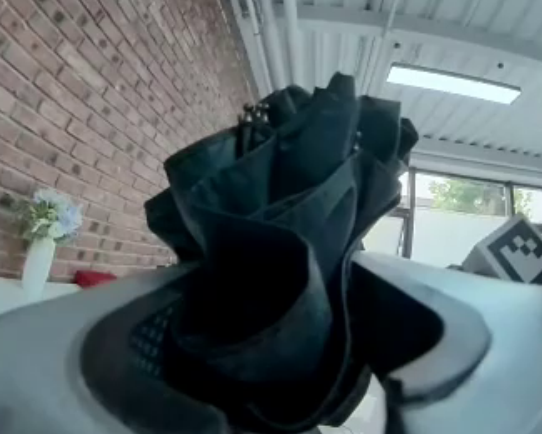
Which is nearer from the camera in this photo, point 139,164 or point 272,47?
point 139,164

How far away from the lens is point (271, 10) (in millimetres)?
1314

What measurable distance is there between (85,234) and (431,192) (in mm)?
4011

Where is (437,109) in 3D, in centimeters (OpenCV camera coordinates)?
(198.8, -115.1, 243.3)

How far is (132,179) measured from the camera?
1.07 m

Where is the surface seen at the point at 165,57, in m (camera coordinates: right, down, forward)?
(-0.519, -0.726, 0.981)

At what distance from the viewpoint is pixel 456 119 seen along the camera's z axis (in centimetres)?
251.1

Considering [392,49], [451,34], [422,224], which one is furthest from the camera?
[422,224]

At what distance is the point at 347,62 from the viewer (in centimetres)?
212.6

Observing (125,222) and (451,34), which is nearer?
(125,222)

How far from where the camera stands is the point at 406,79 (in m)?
1.64

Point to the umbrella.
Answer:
[279, 232]

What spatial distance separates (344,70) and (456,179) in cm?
259.5

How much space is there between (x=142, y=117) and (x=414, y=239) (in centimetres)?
359.8

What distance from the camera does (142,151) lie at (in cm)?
107.8

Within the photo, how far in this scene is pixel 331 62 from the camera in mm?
2175

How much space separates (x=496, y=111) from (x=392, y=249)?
2227 millimetres

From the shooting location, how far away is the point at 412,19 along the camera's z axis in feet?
4.41
